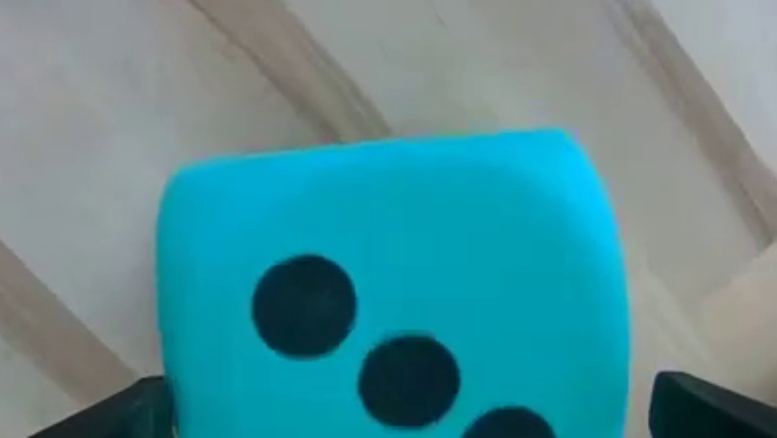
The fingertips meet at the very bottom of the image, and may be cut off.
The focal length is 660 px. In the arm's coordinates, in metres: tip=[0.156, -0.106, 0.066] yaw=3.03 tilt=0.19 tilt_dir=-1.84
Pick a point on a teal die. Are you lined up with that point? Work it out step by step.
Teal die: pixel (396, 338)
Going straight down, the gripper lands at: (426, 406)
Offset right in the picture: about -0.005 m
Offset up in the picture: about 0.012 m
Picture right, in the arm's axes = (cos(yaw), sin(yaw)) = (cos(3.03), sin(3.03)) = (-0.994, 0.111)
Picture up, in the arm's axes = (-sin(yaw), cos(yaw)) = (-0.111, -0.994)
Move = offset right * picture right + offset up * picture up = -0.005 * (-0.994, 0.111) + 0.012 * (-0.111, -0.994) = (0.004, -0.012) m
Target = tip + move = (0.156, -0.106) + (0.004, -0.012) = (0.160, -0.118) m
Distance to move = sqrt(0.004^2 + (-0.012)^2) = 0.013 m
Lined up (within 0.02 m)? 0.013 < 0.02, so yes
